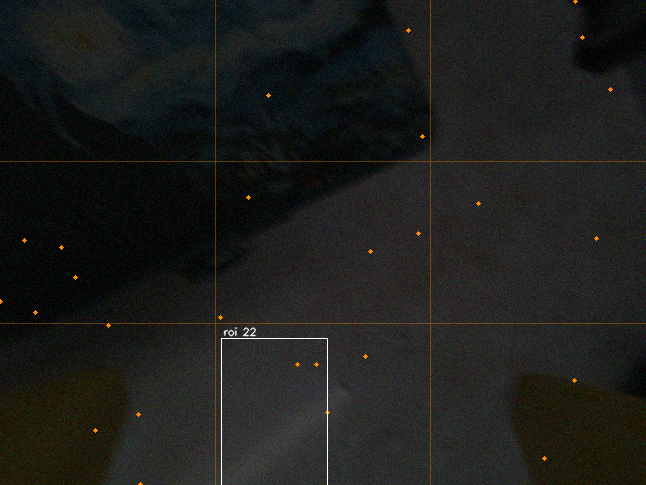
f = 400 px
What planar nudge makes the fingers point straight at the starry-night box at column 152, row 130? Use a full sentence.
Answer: Before approaching the starry-night box at column 152, row 130, the arm must first move 4 cm left and 5 cm up.
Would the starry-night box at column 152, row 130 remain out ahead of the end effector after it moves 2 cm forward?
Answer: Yes.
